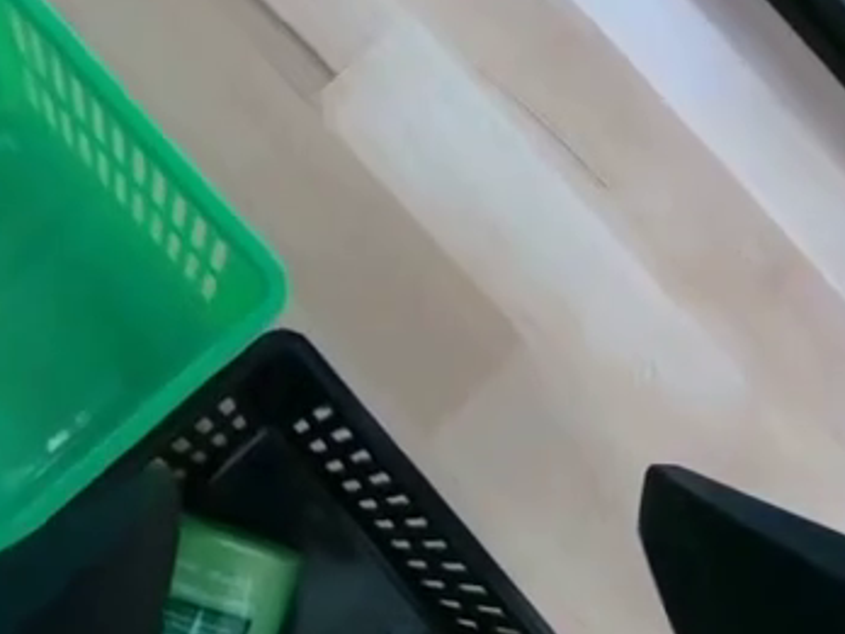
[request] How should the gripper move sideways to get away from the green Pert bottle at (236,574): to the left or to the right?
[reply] Right
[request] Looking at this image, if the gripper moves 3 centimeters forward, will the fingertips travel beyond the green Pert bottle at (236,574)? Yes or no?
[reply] No
